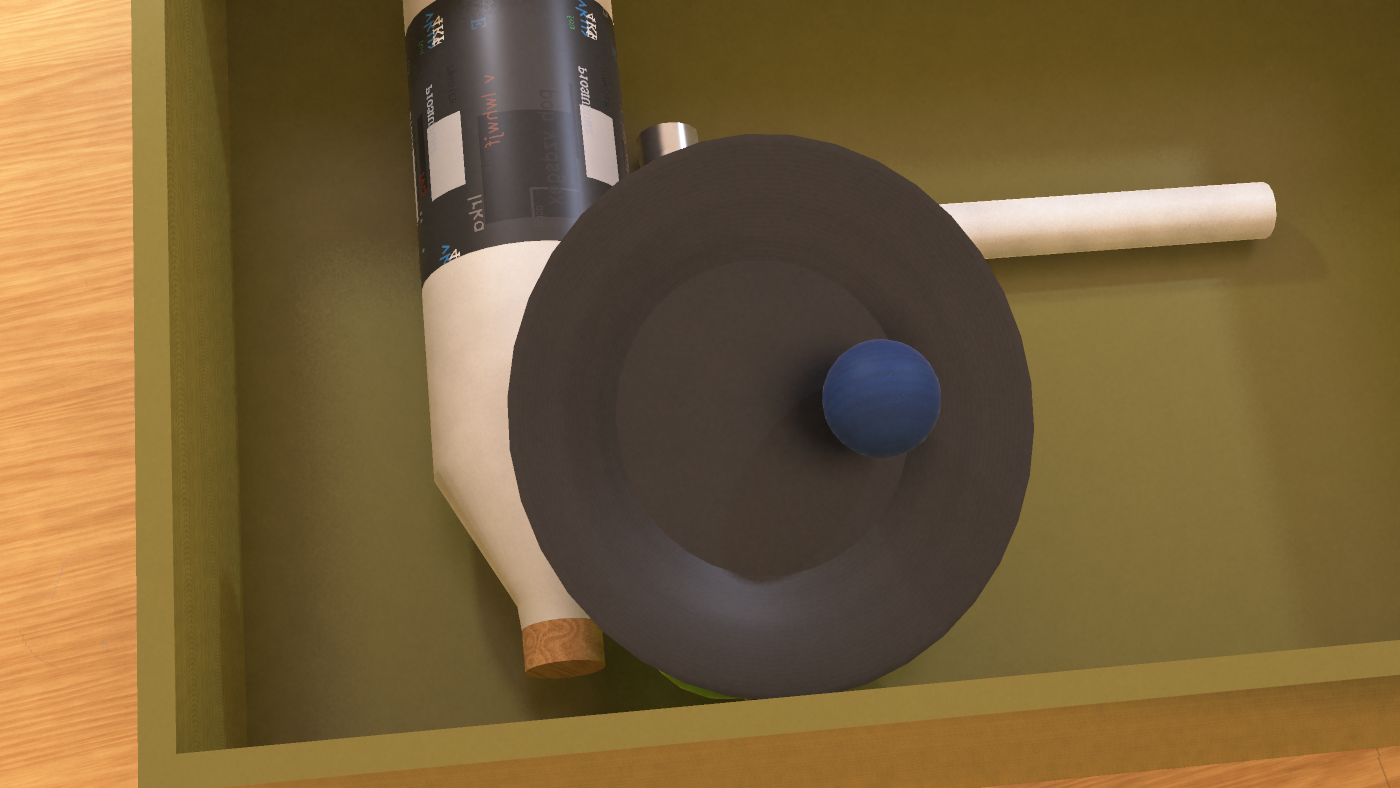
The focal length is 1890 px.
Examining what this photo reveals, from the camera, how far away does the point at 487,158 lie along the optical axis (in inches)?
28.82

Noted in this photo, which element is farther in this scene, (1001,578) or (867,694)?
(1001,578)

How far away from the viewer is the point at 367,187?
32.17 inches

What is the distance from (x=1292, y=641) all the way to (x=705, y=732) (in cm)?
31.7

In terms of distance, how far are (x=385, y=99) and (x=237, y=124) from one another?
0.065 m

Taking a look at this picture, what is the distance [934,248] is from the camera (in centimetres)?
70.4

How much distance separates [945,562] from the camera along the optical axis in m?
0.698

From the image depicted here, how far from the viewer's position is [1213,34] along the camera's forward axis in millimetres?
884

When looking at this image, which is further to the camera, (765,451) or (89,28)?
(89,28)

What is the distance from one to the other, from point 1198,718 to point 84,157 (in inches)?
20.17

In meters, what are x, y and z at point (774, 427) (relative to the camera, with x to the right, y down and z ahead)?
(0.027, 0.012, 0.690)

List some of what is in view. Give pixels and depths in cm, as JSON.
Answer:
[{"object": "plate", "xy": [732, 434], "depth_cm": 68.4}, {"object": "bottle", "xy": [488, 243], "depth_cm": 72.0}]

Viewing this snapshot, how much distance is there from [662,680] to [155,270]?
26.3 cm

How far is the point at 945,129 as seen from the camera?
0.853 m

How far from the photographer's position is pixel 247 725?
73.2 centimetres

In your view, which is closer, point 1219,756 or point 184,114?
point 184,114

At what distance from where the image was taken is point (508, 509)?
0.698 m

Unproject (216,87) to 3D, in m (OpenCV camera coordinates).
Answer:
(-0.200, -0.127, 0.784)
